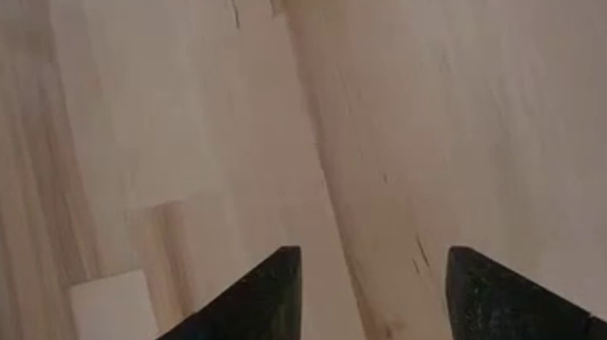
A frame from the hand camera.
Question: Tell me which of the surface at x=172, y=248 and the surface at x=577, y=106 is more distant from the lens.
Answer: The surface at x=172, y=248

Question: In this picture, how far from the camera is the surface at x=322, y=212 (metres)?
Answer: ~0.225 m

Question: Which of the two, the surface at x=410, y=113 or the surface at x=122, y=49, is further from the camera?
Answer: The surface at x=122, y=49

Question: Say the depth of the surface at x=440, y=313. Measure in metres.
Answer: ~0.211 m

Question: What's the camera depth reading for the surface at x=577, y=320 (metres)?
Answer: ~0.071 m

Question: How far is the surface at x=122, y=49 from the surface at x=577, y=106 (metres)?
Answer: ~0.194 m

